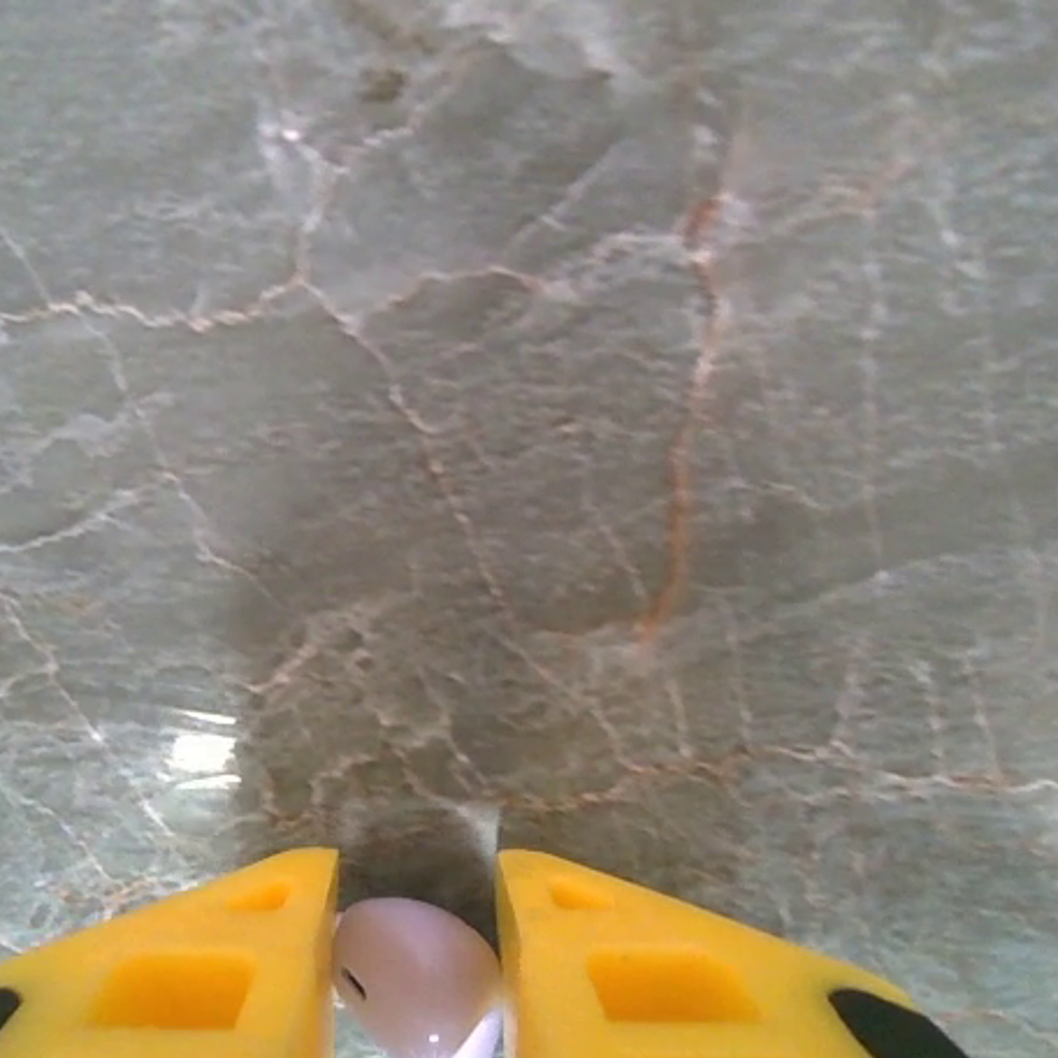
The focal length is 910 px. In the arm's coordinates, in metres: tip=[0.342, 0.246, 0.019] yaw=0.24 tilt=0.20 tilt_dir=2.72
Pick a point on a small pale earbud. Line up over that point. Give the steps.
Small pale earbud: pixel (411, 977)
Going straight down, the gripper lands at: (423, 890)
Offset right in the picture ≈ 0.000 m
Offset up in the picture ≈ -0.004 m
Picture right, in the arm's axes = (cos(yaw), sin(yaw)) = (cos(0.24), sin(0.24)) = (0.971, 0.238)
Picture up, in the arm's axes = (-sin(yaw), cos(yaw)) = (-0.238, 0.971)
Move = offset right × picture right + offset up × picture up = 0.000 × (0.971, 0.238) + (-0.004) × (-0.238, 0.971) = (0.001, -0.004) m
New position = tip + move = (0.342, 0.246) + (0.001, -0.004) = (0.343, 0.242) m
Length of the move = √(0.001² + (-0.004)²) = 0.004 m
Lined up already (within 0.02 m)? 0.004 < 0.02, so yes
